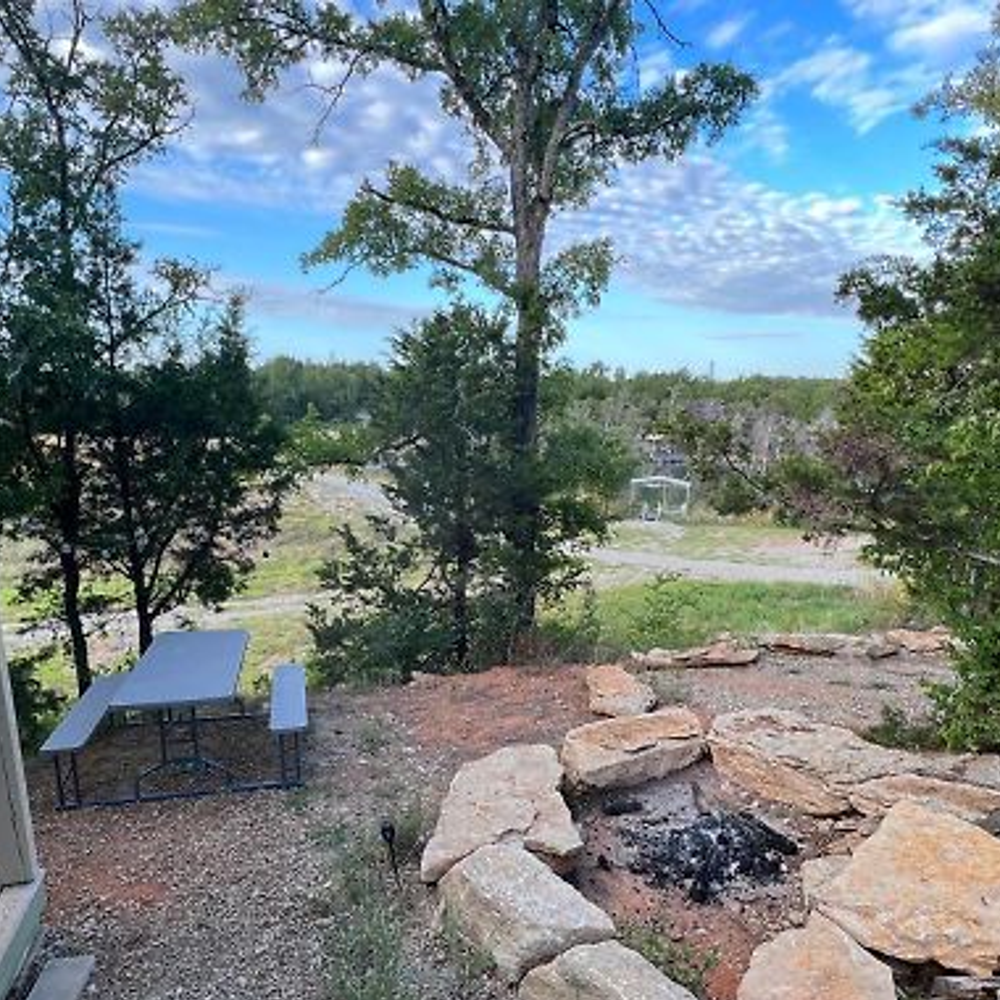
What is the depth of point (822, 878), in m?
2.88
